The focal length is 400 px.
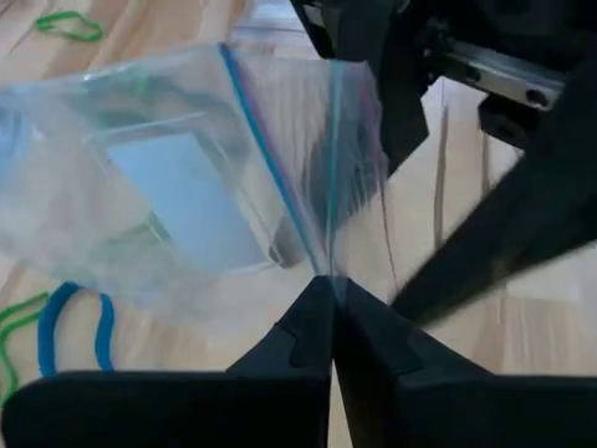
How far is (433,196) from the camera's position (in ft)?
0.953

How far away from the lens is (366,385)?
0.245 feet

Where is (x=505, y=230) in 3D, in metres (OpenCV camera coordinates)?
(0.054, 0.002, 0.106)

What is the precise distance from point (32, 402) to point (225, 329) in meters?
0.213

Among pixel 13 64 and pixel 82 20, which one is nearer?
pixel 13 64

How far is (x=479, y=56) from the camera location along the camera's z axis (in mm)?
123

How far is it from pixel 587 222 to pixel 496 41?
0.058 m

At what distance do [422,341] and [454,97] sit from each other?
32.2cm

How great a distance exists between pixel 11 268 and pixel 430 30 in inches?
11.29

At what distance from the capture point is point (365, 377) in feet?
0.247

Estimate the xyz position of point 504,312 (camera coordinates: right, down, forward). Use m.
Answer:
(0.125, 0.054, 0.245)

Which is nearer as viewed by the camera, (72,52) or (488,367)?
(488,367)

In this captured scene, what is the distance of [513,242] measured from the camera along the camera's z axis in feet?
0.349

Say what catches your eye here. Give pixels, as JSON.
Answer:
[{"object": "clear bag", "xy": [164, 187]}]

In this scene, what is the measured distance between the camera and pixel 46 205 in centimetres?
29.3

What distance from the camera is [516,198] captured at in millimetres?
102

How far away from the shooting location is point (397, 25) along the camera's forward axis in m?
0.122

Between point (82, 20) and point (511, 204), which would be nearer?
point (511, 204)
